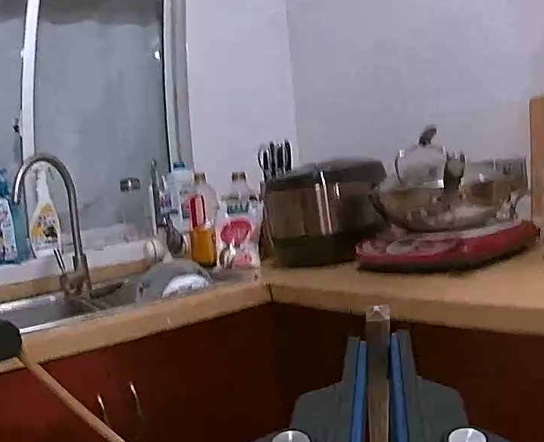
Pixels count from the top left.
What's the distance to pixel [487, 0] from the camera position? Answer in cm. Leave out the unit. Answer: 105.6
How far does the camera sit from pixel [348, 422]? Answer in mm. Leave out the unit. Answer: 83
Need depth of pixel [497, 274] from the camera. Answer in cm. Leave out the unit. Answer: 70.2
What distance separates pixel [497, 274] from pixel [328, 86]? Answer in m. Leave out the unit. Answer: 1.083
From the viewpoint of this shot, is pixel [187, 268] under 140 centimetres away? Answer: Yes.
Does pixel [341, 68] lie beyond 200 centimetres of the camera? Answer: No.
